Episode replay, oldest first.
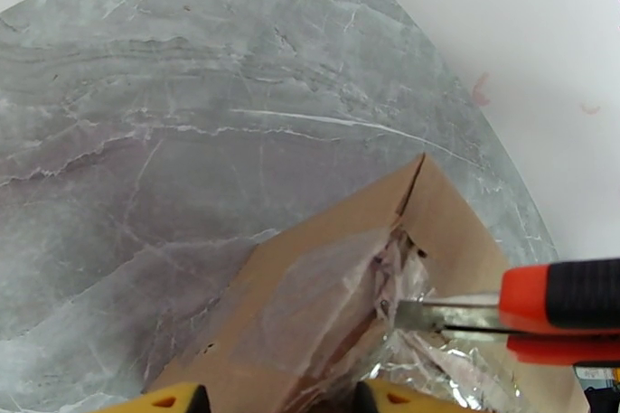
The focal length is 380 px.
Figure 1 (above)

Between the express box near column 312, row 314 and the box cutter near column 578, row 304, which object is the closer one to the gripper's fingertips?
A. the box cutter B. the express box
B
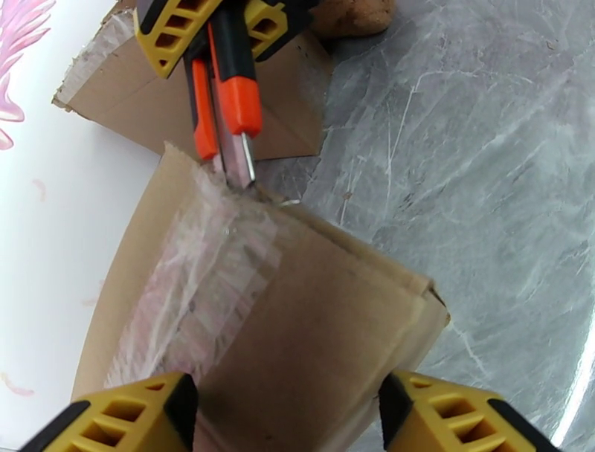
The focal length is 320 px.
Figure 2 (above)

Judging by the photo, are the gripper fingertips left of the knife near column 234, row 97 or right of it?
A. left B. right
B
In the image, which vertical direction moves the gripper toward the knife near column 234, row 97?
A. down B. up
B
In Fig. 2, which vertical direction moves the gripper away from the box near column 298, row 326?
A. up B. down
B
